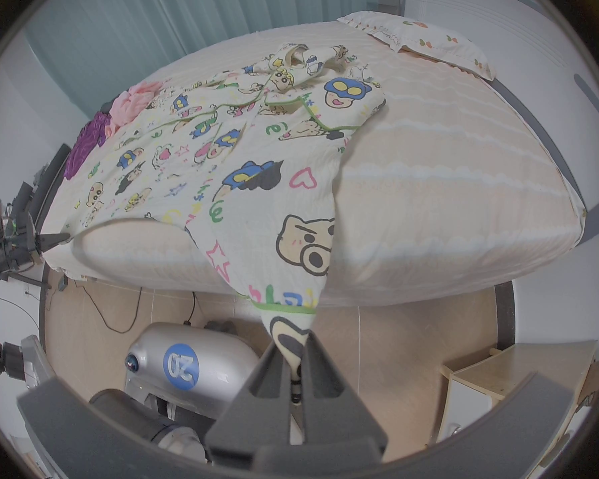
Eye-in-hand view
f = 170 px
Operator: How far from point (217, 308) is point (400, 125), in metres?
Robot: ~0.652 m
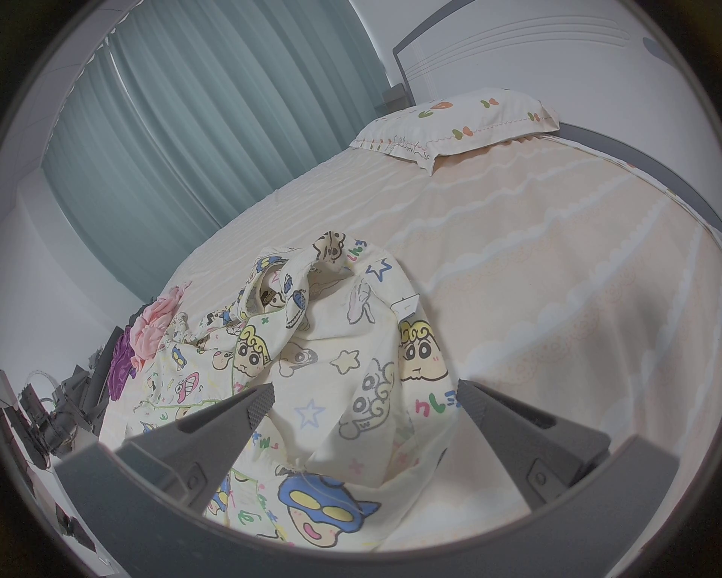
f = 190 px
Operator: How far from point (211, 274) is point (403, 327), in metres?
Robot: ~0.592 m
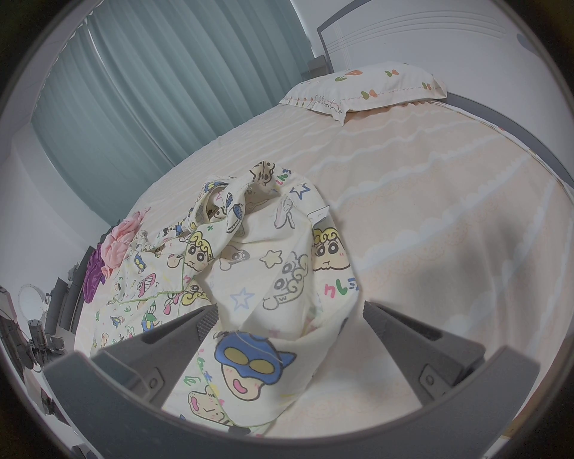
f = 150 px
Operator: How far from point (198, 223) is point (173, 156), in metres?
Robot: ~1.652 m
